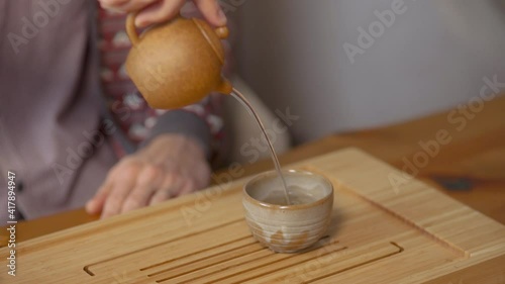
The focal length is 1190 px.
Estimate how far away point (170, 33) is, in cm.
96.8
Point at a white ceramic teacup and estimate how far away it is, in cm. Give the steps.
Pixel: (288, 217)
Edges: (245, 211), (331, 207)
Size in the image = √((331 - 245)² + (211 - 207)²) = 86 px
Actual size ≈ 7.1 cm
Distance = focal length × actual size / size in the image = 1190 × 7.1 / 86 = 98.2 cm
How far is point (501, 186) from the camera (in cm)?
115.5
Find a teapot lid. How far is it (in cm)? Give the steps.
Pixel: (213, 36)
Edges: (196, 18), (223, 64)
Size in the image = √((223 - 196)² + (64 - 18)²) = 53 px
Actual size ≈ 4.4 cm
Distance = focal length × actual size / size in the image = 1190 × 4.4 / 53 = 98.8 cm
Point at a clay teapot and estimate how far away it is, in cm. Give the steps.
Pixel: (177, 62)
Edges: (126, 59), (223, 64)
Size in the image = √((223 - 126)² + (64 - 59)²) = 97 px
Actual size ≈ 7.9 cm
Distance = focal length × actual size / size in the image = 1190 × 7.9 / 97 = 96.9 cm
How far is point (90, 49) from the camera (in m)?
1.306
